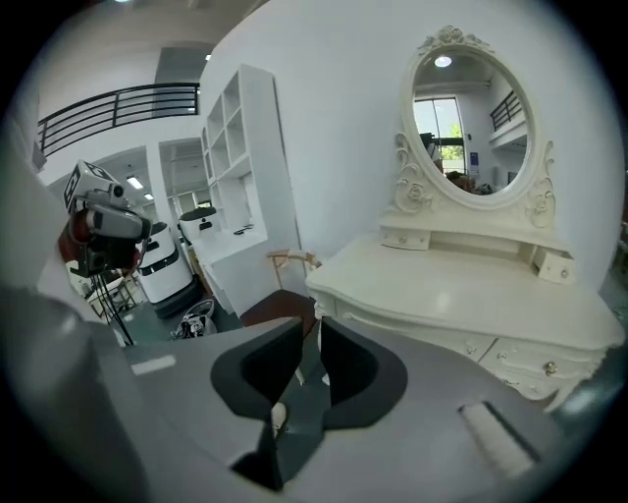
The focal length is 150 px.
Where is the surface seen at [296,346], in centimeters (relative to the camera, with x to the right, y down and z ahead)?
(-1.2, 6.7, 9.2)

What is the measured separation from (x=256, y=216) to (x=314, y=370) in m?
1.403

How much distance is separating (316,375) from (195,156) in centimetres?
433.1

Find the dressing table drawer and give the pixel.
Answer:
[524,362]

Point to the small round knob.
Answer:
(549, 369)

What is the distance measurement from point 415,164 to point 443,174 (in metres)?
0.111

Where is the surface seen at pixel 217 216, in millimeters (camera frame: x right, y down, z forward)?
(-1291, -434, 1753)

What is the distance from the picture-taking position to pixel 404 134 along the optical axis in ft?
1.423

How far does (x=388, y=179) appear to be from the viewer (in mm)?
593

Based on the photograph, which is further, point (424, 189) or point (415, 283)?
point (424, 189)

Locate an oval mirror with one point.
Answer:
[469, 109]

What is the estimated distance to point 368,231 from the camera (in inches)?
29.43

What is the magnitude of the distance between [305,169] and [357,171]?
13.57 inches

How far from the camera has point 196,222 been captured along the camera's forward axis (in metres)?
1.571

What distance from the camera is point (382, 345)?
63 millimetres

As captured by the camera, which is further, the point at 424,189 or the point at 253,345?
the point at 424,189

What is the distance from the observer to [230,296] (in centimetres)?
76.4

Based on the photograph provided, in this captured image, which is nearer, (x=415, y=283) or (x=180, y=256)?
(x=415, y=283)

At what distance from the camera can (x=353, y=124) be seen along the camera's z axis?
58.0 centimetres

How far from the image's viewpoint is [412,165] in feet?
1.534
